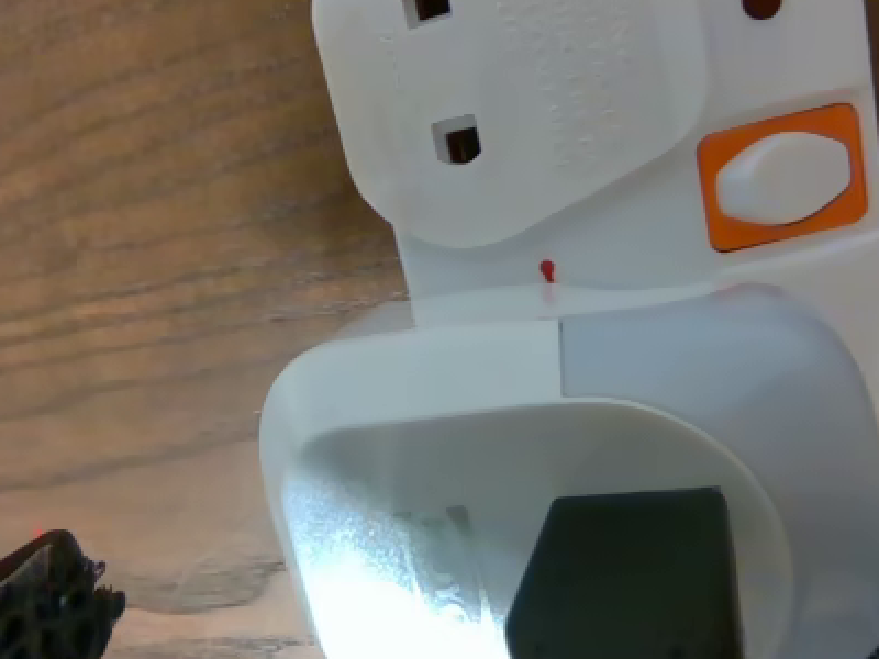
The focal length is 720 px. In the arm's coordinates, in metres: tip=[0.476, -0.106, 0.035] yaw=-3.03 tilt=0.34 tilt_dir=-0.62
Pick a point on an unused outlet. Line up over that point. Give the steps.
Unused outlet: at (455, 132)
Spot straight below the gripper: (420, 568)
Offset right in the picture ≈ -0.001 m
Offset up in the picture ≈ 0.057 m
Picture right, in the arm's axes = (cos(yaw), sin(yaw)) = (cos(-3.03), sin(-3.03)) = (-0.994, -0.111)
Picture up, in the arm's axes = (-sin(yaw), cos(yaw)) = (0.111, -0.994)
Move = offset right × picture right + offset up × picture up = -0.001 × (-0.994, -0.111) + 0.057 × (0.111, -0.994) = (0.007, -0.057) m
New position = tip + move = (0.476, -0.106) + (0.007, -0.057) = (0.483, -0.163) m
Distance to move = √(0.007² + (-0.057)²) = 0.057 m
Lined up before moving (within 0.02 m)? 0.057 ≥ 0.02, so no
